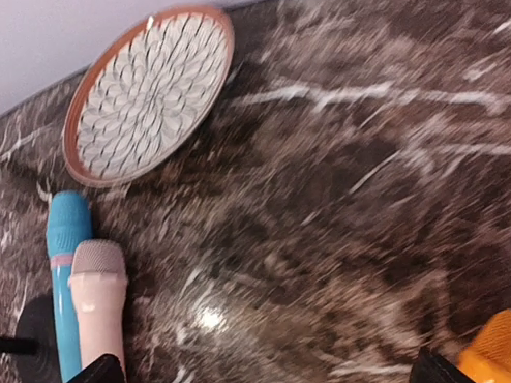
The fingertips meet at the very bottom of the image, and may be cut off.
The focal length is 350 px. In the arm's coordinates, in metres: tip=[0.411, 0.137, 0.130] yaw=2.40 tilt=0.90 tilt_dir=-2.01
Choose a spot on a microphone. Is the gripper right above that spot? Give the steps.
Microphone: at (98, 281)
Where the gripper would land: (339, 356)
Gap right in the image ≈ -0.168 m
Gap up in the image ≈ 0.049 m
Image right, in the arm's axes = (cos(yaw), sin(yaw)) = (cos(2.40), sin(2.40)) = (-0.737, 0.675)
Image up, in the arm's axes = (-sin(yaw), cos(yaw)) = (-0.675, -0.737)
Move = gap right * image right + gap up * image up = -0.168 * (-0.737, 0.675) + 0.049 * (-0.675, -0.737) = (0.091, -0.150) m
New position = tip + move = (0.411, 0.137) + (0.091, -0.150) = (0.502, -0.013) m
Distance to move = sqrt(0.091^2 + (-0.150)^2) = 0.175 m
Lined up (within 0.02 m)? 0.175 >= 0.02, so no
